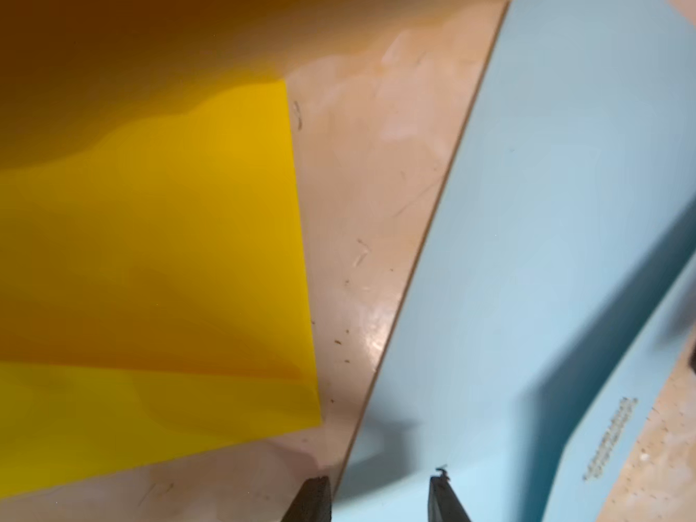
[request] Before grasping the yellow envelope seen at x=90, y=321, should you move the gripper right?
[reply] No
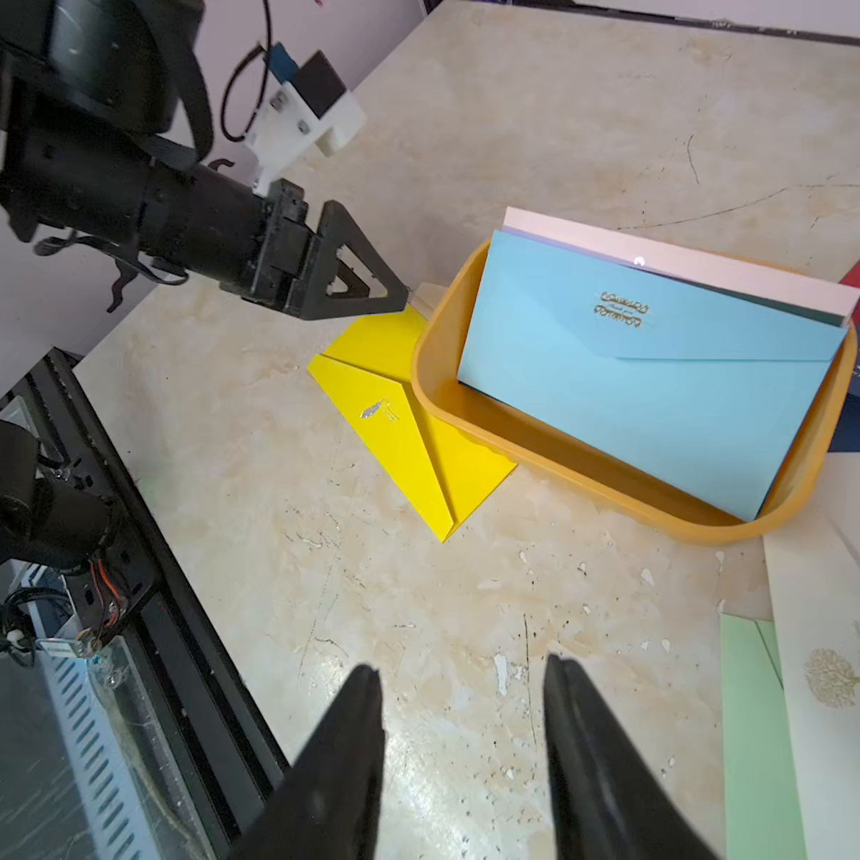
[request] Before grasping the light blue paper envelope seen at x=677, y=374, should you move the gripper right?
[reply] Yes
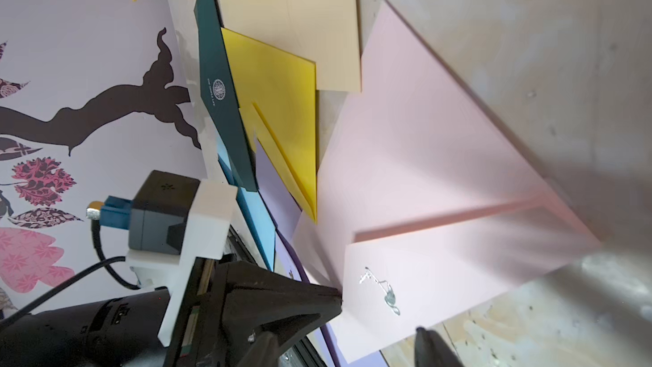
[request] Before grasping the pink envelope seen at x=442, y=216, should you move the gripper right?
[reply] Yes
